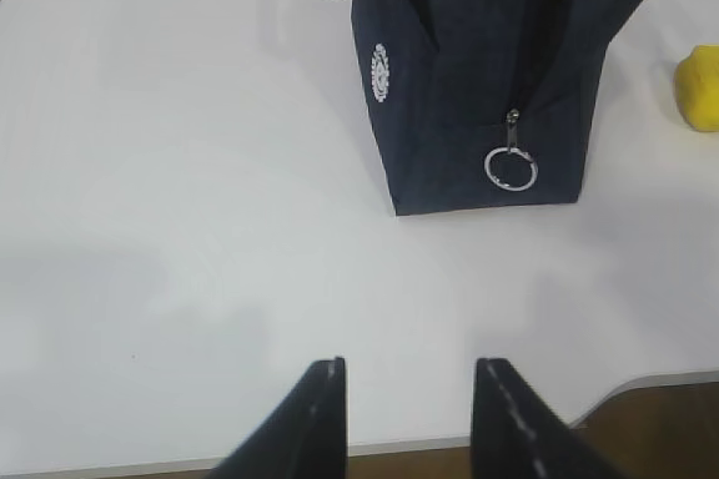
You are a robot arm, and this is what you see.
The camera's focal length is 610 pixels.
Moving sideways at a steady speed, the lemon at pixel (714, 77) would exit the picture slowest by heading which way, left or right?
left
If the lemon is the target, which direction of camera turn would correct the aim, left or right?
right
